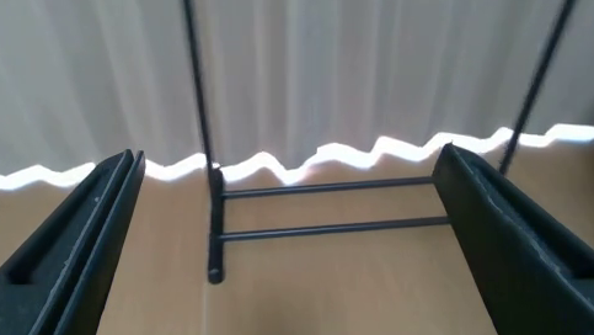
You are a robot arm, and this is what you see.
does the point at [119, 4] sit further than 20 inches away from the lens
Write 1 for yes and 0 for no.
1
Range to the point at [526, 20], in inches?
44.3
How far does the point at [209, 262] lie from the point of view of this shot, in inches?
36.6
Depth reading at the point at [258, 200], in inches?
45.3
Work out how far the point at [380, 37] is from the camera's viewpoint. (in inches)
42.2
Between the point at [380, 37] and the point at [359, 81], how far is it, in inches?
5.1
What's the distance from my viewpoint to the point at [359, 81], in inches?
45.1
I'm wondering how far the point at [209, 262] is from the point at [258, 200]. (in inches)
10.8
